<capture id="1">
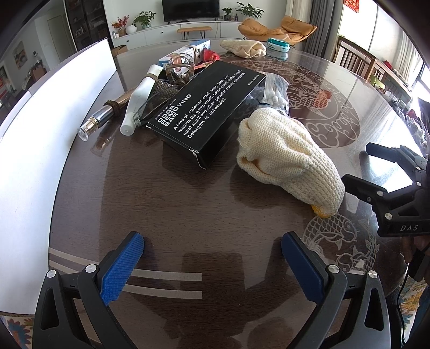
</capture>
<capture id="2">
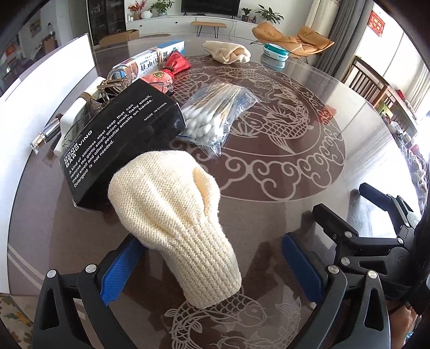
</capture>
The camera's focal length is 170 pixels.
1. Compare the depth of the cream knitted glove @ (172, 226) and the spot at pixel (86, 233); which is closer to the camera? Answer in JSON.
{"result": "cream knitted glove @ (172, 226)"}
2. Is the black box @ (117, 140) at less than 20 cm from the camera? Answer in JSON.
{"result": true}
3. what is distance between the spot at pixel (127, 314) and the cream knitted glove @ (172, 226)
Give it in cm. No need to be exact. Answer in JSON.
{"result_cm": 9}
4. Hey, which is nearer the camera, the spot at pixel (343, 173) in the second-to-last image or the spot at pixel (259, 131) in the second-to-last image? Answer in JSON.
{"result": "spot at pixel (259, 131) in the second-to-last image"}
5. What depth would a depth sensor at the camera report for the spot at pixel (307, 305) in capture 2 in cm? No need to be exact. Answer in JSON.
{"result_cm": 10}
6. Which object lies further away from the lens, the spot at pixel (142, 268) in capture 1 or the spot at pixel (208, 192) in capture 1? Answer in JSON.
{"result": "spot at pixel (208, 192) in capture 1"}
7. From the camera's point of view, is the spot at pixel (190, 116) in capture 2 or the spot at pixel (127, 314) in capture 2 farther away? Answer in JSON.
{"result": "spot at pixel (190, 116) in capture 2"}
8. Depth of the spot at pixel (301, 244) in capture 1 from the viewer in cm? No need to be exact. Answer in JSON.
{"result_cm": 9}
